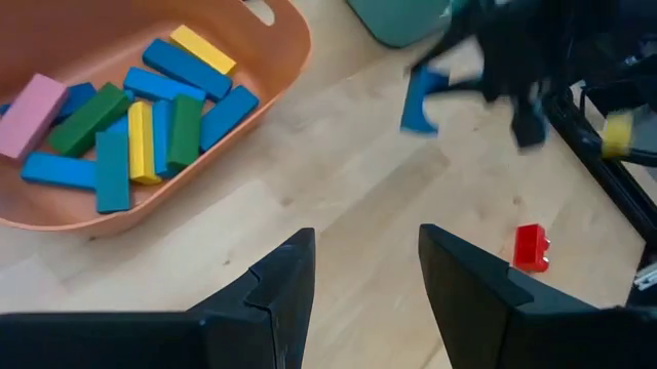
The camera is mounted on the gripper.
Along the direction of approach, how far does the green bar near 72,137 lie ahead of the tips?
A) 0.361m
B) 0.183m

B) 0.183m

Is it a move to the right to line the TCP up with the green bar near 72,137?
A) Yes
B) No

B) No

